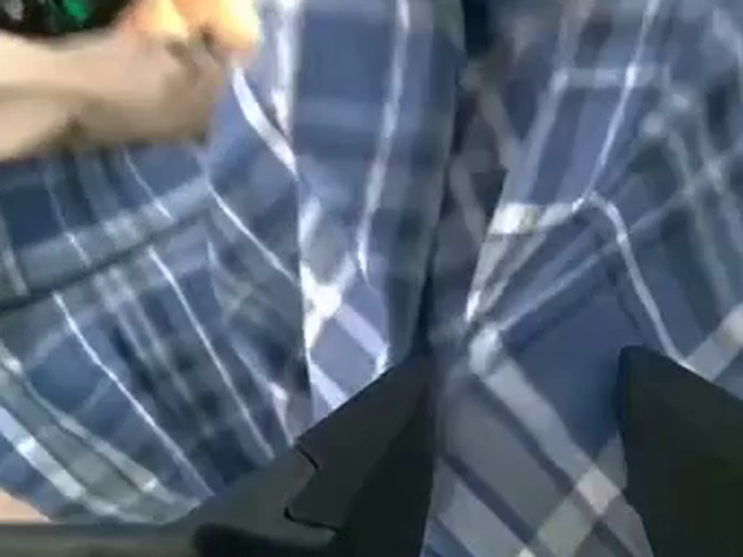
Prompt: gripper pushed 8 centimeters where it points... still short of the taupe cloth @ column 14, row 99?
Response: Yes

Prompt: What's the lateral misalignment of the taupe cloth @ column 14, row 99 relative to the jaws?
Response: Left 20.8 centimeters

